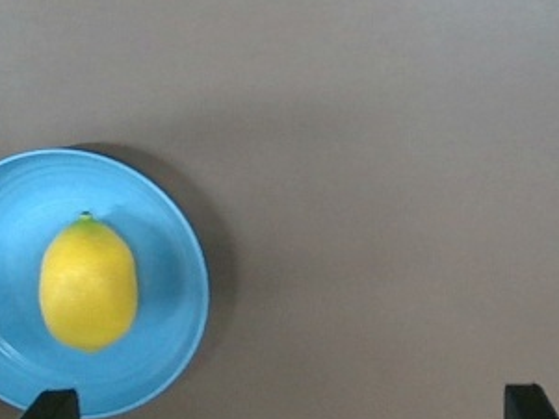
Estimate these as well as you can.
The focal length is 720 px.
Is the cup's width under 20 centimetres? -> I can't tell, because I don't see any cup.
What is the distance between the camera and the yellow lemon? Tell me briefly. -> Approximately 45.4 centimetres.
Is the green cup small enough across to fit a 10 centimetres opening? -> I'd need a view that shows the green cup, and this one doesn't.
